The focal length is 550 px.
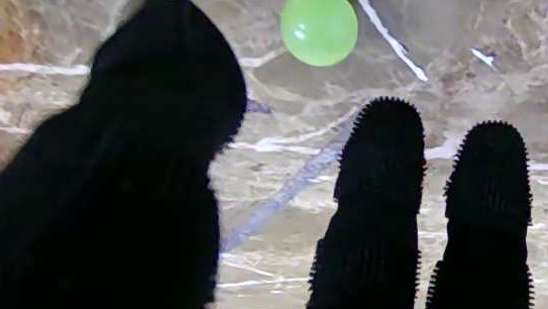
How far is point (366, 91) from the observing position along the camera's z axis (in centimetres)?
18.2

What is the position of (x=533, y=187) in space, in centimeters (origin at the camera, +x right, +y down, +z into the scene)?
(11.1, 1.4, 22.0)

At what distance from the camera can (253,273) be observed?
38.4 cm

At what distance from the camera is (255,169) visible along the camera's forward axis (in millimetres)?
248

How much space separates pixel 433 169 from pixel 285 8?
10.6 cm

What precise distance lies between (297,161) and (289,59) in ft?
0.217

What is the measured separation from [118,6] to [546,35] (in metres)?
0.119

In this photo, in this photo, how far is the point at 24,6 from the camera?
179 millimetres

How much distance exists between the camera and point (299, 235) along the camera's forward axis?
1.022 feet

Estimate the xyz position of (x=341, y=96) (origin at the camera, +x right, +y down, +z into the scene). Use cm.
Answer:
(2.3, -2.0, 18.8)

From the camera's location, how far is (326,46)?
14.3cm

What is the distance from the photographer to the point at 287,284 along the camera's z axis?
1.316ft

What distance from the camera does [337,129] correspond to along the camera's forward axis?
0.207 metres

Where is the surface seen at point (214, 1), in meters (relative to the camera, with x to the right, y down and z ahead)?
(-0.015, -0.041, 0.160)

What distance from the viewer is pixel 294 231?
306 mm
